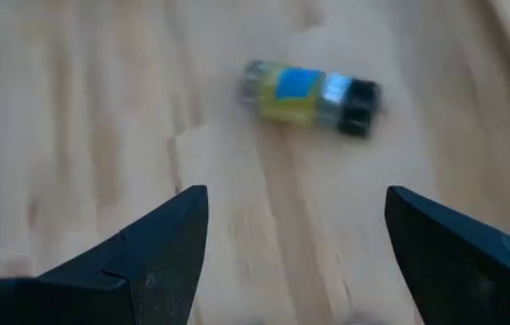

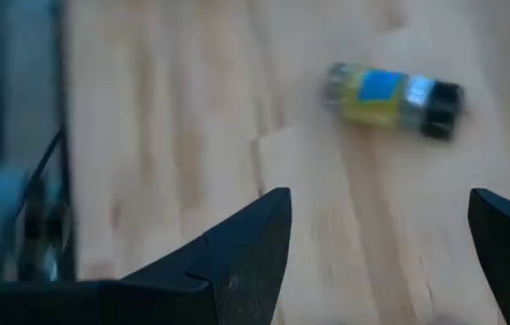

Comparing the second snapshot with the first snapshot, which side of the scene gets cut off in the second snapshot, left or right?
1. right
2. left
1
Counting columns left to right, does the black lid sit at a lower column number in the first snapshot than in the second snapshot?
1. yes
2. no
1
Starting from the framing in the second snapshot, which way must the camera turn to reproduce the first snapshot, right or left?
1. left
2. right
2
